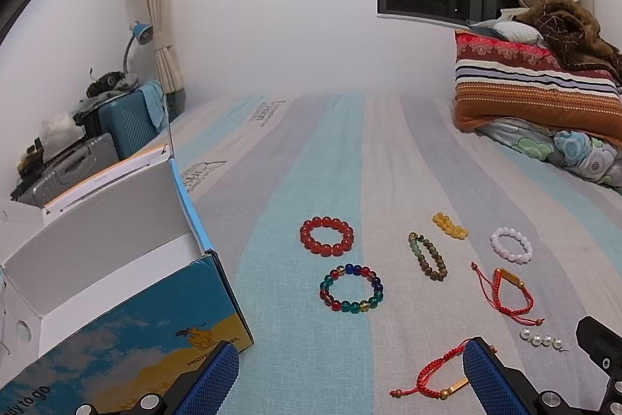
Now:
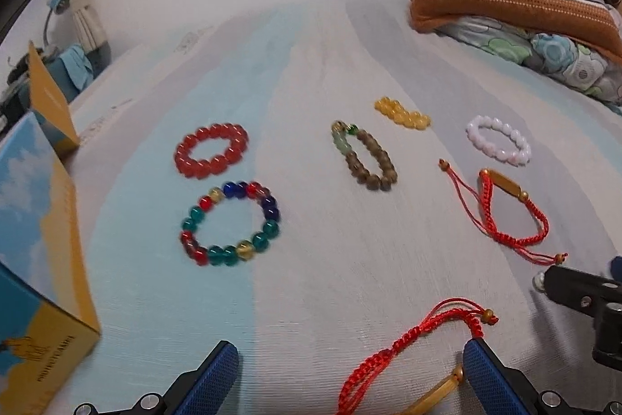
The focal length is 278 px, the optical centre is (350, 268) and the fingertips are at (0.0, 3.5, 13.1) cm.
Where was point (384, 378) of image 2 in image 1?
[438, 373]
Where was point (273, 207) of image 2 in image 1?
[379, 283]
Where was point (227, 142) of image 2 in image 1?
[339, 233]
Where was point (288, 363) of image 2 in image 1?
[391, 363]
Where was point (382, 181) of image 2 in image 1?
[439, 275]
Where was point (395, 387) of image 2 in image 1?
[443, 377]
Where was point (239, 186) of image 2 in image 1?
[355, 267]
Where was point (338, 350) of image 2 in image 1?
[416, 358]
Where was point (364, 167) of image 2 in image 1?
[429, 265]
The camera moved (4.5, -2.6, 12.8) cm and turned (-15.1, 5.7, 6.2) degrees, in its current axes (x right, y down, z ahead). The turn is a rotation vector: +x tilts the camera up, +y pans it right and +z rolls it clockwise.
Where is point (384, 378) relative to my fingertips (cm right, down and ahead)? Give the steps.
Match in image 1: (438, 373)
Lens distortion: too large to triangulate
Estimated depth ≈ 11.4 cm
Right of the camera ≈ 1.5 cm
Down from the camera ≈ 4.8 cm
Offset = (right, down, depth) − fingertips = (1.5, 4.8, 11.4) − (0.0, 3.5, 13.1) = (1.5, 1.3, -1.7) cm
Between the fingers? yes
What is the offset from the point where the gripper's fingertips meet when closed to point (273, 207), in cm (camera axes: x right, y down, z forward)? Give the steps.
Match in image 1: (379, 283)
Lens distortion: small
With the camera's turn undone = (379, 283) rotated by (15.1, -5.7, -6.2) degrees = (349, 207)
Disparity in x = 349 − 273 = 76 px
Pixels from centre = 349 − 350 = -1 px
Depth = (focal length × move right − pixels from centre × move ahead) / disparity = (278 × 4.5 − (-1) × 12.8) / 76 = (1251 − (-12.8)) / 76 = 1263.8 / 76 = 16.6 cm
Right of the camera ≈ -4.8 cm
Down from the camera ≈ -3.8 cm
Offset = (right, down, depth) − fingertips = (-4.8, -3.8, 16.6) − (0.0, 3.5, 13.1) = (-4.8, -7.3, 3.5) cm
Between the fingers? no
